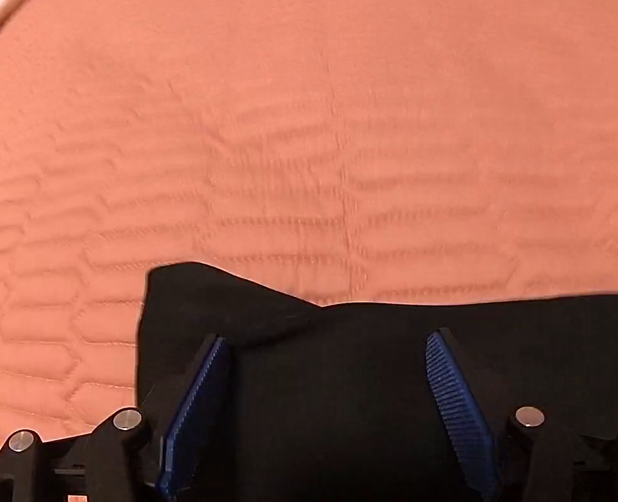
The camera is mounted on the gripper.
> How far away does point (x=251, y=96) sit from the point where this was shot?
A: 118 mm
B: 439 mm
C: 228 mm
C
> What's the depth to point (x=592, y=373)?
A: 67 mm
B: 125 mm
B
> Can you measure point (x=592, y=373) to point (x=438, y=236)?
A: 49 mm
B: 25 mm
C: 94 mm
C
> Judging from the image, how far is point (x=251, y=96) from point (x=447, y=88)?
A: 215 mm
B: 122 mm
B
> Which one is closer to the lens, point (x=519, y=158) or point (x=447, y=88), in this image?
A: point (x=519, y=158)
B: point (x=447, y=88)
A
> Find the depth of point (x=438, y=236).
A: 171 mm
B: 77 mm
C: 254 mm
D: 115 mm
A
